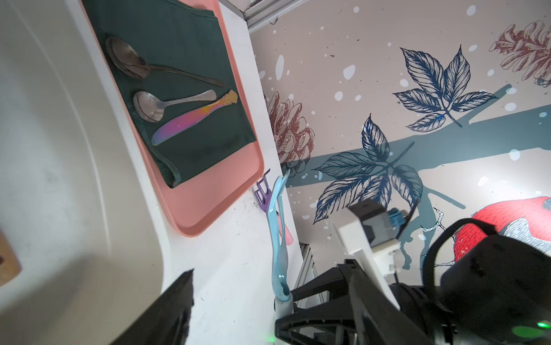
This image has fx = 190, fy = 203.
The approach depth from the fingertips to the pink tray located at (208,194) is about 20 centimeters.
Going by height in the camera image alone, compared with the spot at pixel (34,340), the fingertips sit higher.
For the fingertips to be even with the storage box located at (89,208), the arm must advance 7 centimeters.
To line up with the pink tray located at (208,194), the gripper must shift left.
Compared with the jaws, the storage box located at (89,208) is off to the left.
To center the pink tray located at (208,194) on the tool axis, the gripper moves 10 centimeters to the left and 9 centimeters down.
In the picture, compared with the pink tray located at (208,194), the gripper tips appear lower.
